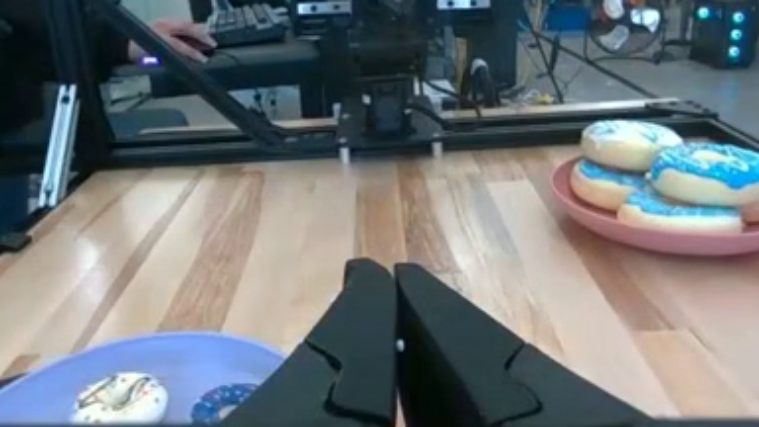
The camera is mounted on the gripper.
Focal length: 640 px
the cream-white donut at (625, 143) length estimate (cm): 7.3
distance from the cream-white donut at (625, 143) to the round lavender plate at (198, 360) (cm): 38.0
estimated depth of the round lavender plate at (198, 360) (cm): 37.4
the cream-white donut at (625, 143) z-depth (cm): 52.7
